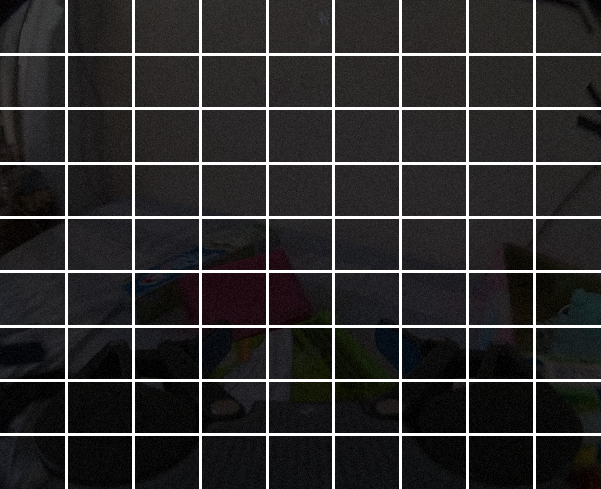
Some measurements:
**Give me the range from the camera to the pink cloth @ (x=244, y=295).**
From the viewpoint of this photo, the pink cloth @ (x=244, y=295) is 21.3 cm away.

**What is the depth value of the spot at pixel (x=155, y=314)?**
The spot at pixel (x=155, y=314) appears at a camera distance of 22.2 cm.

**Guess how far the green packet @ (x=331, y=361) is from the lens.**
Along the camera's viewing axis, the green packet @ (x=331, y=361) is 17.4 cm out.

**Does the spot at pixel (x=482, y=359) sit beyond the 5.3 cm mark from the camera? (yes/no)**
Yes

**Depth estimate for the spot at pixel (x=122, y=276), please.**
The spot at pixel (x=122, y=276) appears at a camera distance of 27.4 cm.

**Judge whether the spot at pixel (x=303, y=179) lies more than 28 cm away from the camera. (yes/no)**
Yes

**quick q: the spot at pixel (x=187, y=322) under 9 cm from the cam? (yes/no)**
No

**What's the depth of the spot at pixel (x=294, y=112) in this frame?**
The spot at pixel (x=294, y=112) is at a depth of 33.4 cm.

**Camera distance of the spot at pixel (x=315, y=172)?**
The spot at pixel (x=315, y=172) sits 36.5 cm from the camera.

